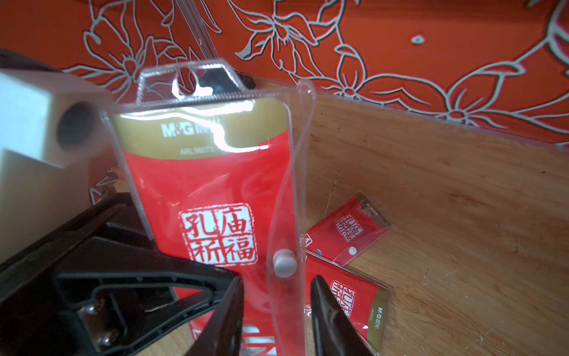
Would you say the spot at (478, 151) or the white snap button seen at (285, 261) is farther from the camera?
The spot at (478, 151).
How far is the spot at (246, 123) from where the picture was taken? A rough figure will do.
8 centimeters.
Would you say the spot at (225, 103) sits under 4 centimeters away from the camera? Write 1 for yes and 0 for no.
0
Please estimate how far the white snap button seen at (285, 261) lies from the spot at (108, 279). A rough figure will do.
8 centimeters.
How much depth separates the spot at (121, 238) from the spot at (483, 145)? A rough figure will do.
27 centimeters.
